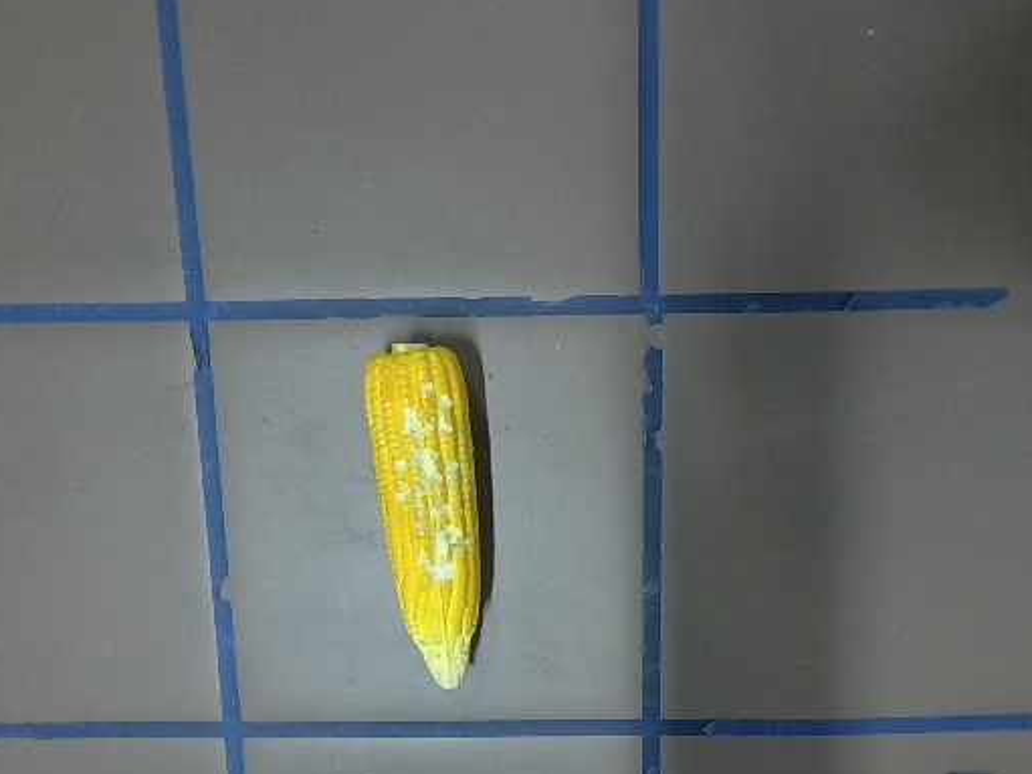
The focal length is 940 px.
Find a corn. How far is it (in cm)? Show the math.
Position in the image: (415, 391)
Edges: (410, 344), (448, 688)
Apparent size = √((448 - 410)² + (688 - 344)²) = 346 px
True size ≈ 18.2 cm
Depth = focal length × true size / apparent size = 940 × 18.2 / 346 = 49.4 cm
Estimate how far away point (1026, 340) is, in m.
0.485
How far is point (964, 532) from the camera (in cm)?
50.6
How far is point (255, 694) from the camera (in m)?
0.529
